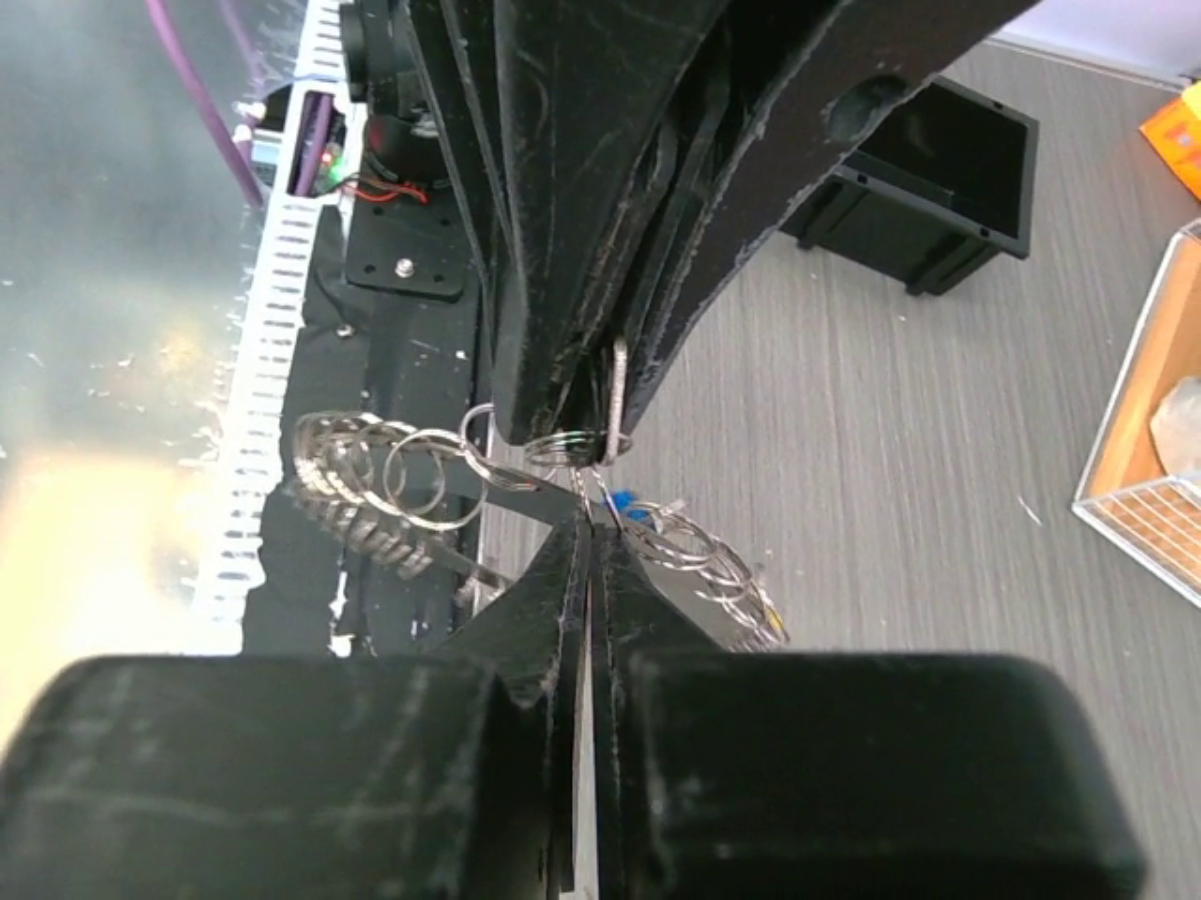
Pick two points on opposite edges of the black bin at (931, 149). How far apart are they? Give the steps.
Physical size ≈ 13.1 cm
Opposite edges: (891, 274), (970, 90)
Size in the image = √((970 - 891)² + (274 - 90)²) = 200 px
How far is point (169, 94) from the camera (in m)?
0.44
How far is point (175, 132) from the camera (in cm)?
43.3
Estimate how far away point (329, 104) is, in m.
0.47
